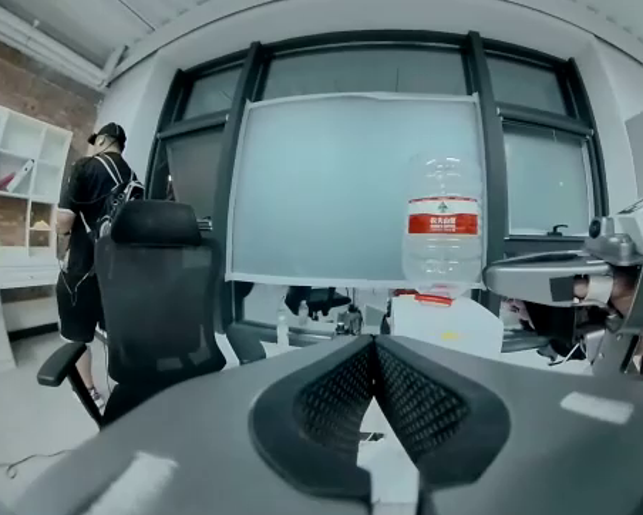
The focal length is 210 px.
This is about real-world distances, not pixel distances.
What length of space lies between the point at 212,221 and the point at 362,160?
1021 millimetres

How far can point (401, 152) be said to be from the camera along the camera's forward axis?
1082 mm

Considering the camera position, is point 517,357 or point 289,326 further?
point 289,326

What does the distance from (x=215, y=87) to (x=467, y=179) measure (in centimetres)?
213.7

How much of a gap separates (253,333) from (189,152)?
1.45m

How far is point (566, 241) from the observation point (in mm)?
760

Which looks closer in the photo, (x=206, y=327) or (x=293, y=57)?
(x=206, y=327)

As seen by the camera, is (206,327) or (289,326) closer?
(206,327)

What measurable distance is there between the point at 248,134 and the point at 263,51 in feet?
2.51

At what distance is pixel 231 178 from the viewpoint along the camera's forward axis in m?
1.37

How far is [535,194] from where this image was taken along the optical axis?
85.2 centimetres

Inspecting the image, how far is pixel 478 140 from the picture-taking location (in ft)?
3.05

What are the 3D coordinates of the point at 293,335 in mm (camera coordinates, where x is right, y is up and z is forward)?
(-183, -488, 1361)

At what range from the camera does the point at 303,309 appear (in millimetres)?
1487

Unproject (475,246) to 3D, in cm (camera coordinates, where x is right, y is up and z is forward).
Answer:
(41.0, 2.1, 48.1)

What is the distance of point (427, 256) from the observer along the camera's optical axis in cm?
52.8

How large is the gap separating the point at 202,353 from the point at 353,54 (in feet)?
6.63

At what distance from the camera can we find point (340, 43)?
1142 mm

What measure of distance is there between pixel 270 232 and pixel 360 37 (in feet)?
5.02

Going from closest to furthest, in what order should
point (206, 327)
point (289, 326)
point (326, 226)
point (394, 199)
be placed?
point (206, 327)
point (394, 199)
point (326, 226)
point (289, 326)

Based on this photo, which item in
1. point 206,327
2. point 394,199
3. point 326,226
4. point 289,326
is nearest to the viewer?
point 206,327

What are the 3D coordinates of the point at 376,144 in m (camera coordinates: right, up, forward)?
(0.302, 0.664, 1.121)

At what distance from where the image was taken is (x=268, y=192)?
1.35 metres
